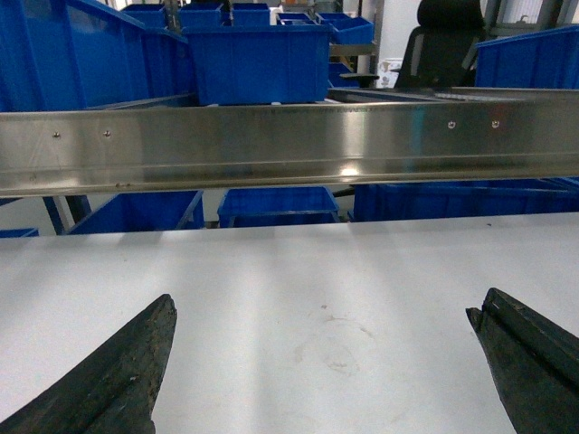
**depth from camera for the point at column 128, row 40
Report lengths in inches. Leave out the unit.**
27.5

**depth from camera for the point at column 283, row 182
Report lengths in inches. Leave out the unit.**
18.5

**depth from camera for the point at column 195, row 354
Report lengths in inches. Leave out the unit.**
13.4

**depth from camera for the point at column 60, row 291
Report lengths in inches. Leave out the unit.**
16.6

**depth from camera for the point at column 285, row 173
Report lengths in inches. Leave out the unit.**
18.3

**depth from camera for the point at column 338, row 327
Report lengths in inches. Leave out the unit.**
14.5

